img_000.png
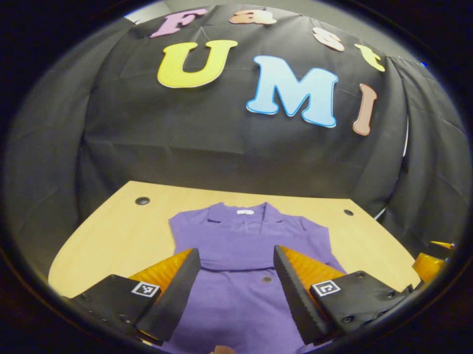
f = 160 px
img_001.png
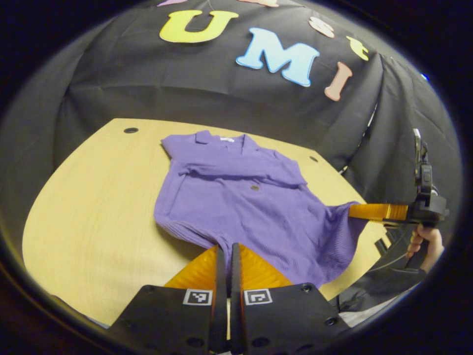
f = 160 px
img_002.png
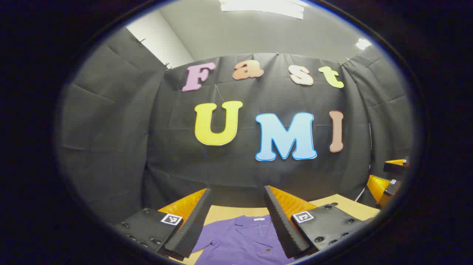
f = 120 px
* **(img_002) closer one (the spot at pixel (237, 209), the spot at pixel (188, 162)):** the spot at pixel (237, 209)
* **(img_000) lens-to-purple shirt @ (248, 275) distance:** 11.2 inches
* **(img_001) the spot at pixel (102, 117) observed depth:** 23.3 inches
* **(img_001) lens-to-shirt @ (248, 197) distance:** 14.0 inches
